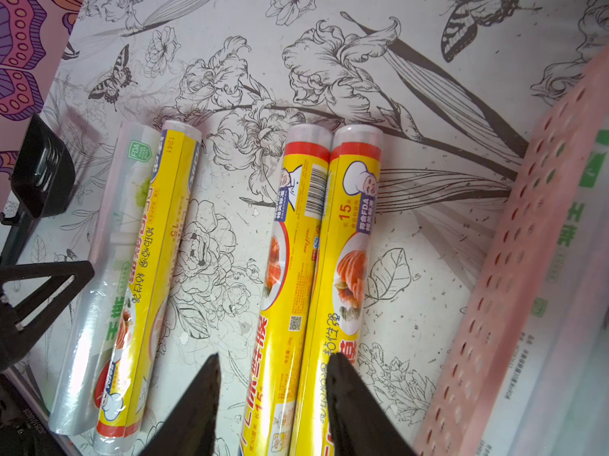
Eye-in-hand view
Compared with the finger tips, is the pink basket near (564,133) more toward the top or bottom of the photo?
top
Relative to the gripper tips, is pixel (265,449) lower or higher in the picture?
lower
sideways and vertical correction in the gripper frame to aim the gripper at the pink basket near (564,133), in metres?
0.148 right, 0.068 up
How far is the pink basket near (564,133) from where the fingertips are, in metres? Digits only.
0.180
